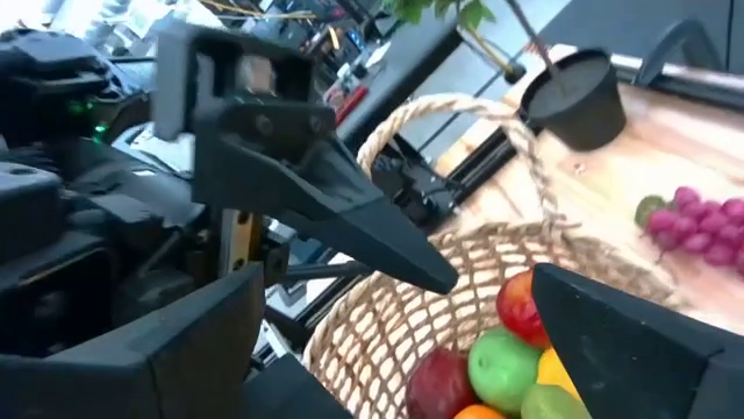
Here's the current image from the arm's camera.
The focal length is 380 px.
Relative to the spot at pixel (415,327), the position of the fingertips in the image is higher.
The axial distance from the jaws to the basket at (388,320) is 21.2 cm.
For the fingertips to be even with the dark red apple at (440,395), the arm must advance 17.7 cm.
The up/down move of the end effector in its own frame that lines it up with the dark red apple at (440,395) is 23.4 cm down.
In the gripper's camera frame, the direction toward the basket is down.
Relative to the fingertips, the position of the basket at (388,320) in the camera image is lower.
